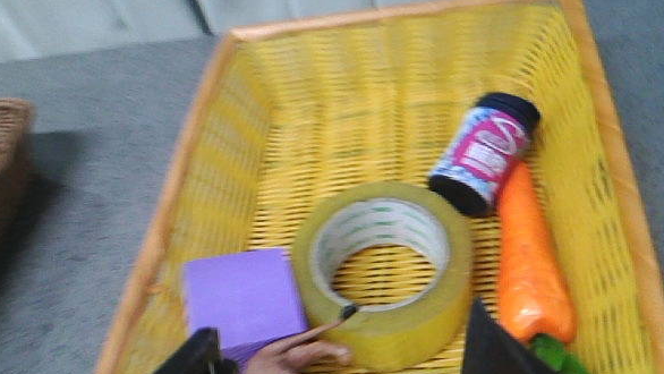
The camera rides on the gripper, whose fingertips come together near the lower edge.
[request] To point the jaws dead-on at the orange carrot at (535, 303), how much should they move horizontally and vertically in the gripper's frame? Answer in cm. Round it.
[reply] right 11 centimetres, then down 8 centimetres
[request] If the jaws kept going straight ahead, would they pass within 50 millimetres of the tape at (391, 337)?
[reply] no
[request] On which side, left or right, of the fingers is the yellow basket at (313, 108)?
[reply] left
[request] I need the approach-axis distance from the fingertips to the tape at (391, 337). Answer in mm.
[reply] 168 millimetres
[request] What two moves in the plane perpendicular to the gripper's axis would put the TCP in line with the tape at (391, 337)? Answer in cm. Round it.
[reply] right 3 centimetres, then down 10 centimetres
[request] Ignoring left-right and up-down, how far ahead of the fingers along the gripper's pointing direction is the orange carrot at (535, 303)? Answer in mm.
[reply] 174 millimetres
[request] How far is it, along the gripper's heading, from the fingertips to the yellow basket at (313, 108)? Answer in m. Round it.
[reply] 0.40 metres
